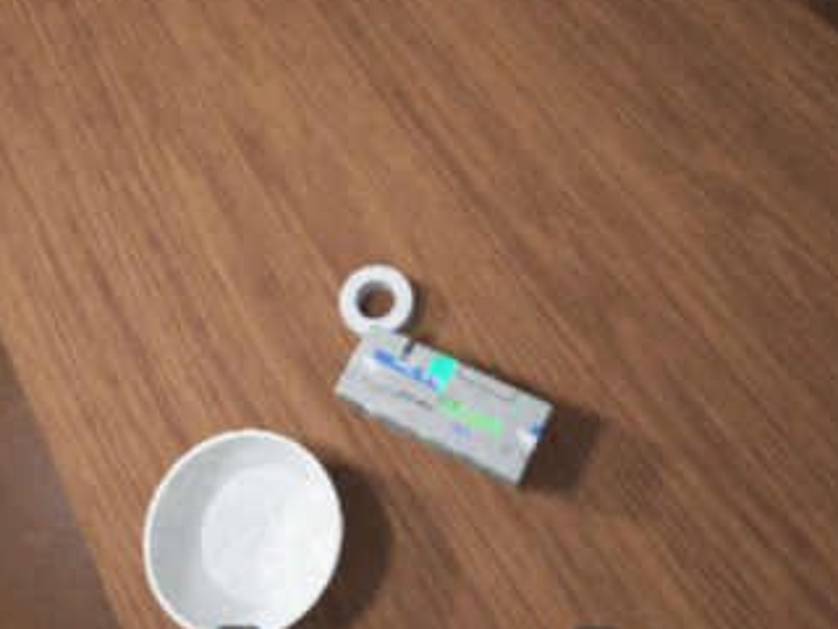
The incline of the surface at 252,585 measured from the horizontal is 0°.
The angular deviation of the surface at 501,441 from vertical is 90°.
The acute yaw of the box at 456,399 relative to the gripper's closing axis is 27°.
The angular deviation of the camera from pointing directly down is 20°.
